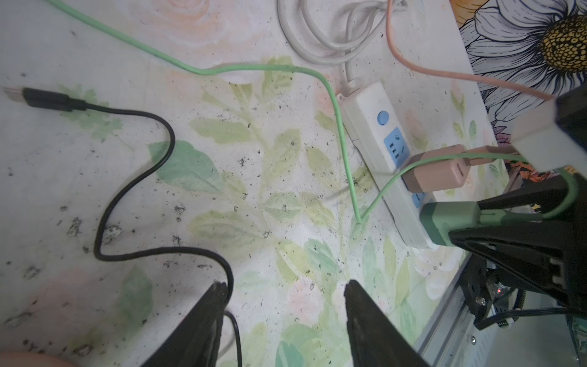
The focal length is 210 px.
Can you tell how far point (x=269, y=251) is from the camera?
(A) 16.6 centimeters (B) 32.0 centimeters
(A) 16.6 centimeters
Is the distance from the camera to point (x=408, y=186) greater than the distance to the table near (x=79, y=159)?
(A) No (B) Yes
(B) Yes
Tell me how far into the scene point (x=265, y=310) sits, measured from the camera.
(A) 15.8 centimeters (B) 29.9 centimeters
(A) 15.8 centimeters
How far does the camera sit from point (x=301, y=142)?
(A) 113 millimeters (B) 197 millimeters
(B) 197 millimeters
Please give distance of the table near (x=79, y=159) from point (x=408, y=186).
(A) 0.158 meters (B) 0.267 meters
(B) 0.267 meters
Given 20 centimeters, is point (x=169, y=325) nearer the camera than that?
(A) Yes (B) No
(A) Yes
